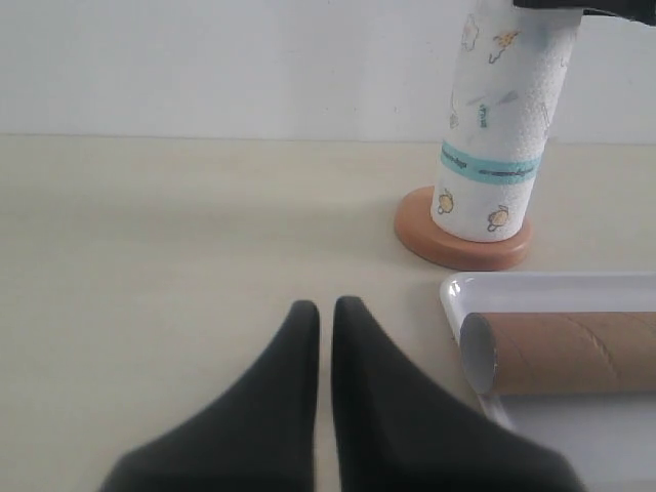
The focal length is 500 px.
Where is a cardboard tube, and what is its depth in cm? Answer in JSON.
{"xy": [516, 353], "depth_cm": 29.7}
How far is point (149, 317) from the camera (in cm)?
38.4
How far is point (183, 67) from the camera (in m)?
0.621
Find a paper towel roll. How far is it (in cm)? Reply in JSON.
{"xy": [516, 50], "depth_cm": 34.3}
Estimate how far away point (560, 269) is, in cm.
45.6
